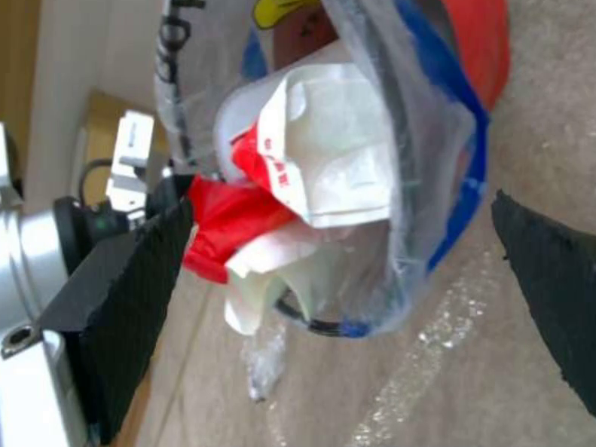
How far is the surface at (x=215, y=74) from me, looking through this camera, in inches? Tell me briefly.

The range from the camera to the surface at (x=215, y=74) is 11.8 in.

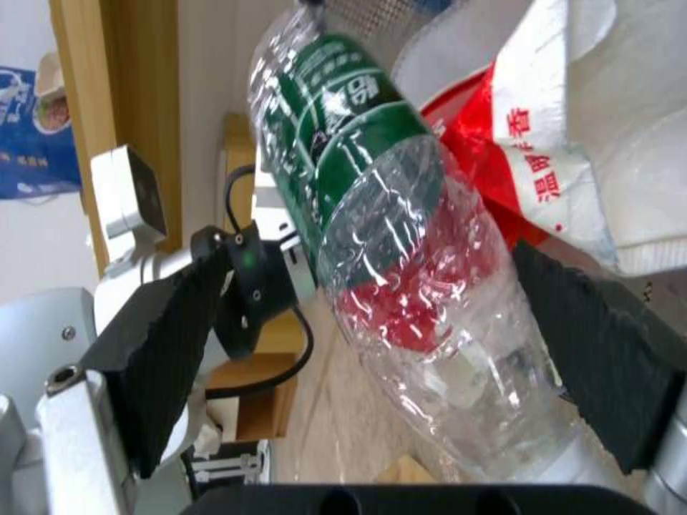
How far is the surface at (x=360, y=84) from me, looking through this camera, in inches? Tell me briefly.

The range from the camera to the surface at (x=360, y=84) is 5.2 in.

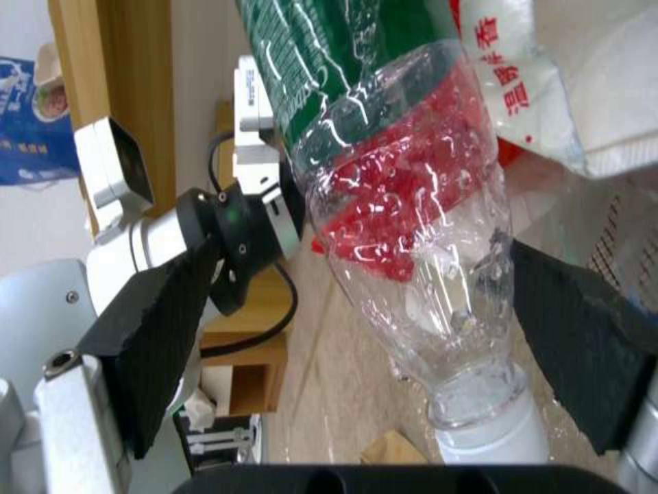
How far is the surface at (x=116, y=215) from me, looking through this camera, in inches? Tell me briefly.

The range from the camera to the surface at (x=116, y=215) is 9.3 in.

